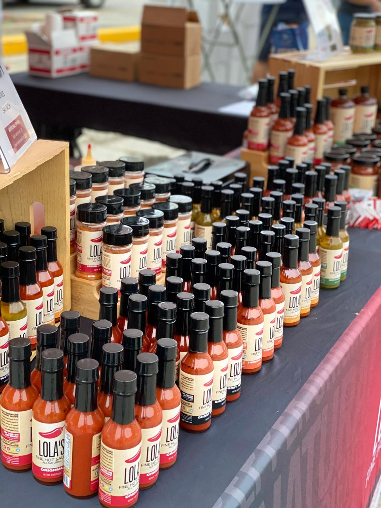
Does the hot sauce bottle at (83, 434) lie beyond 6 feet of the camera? No
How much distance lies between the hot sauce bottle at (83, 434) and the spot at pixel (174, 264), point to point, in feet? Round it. 1
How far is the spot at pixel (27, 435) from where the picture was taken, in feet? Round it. 4
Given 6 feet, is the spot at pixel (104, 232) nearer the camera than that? Yes
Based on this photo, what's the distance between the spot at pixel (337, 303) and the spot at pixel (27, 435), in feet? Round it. 2
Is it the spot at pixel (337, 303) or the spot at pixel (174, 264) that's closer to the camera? spot at pixel (174, 264)
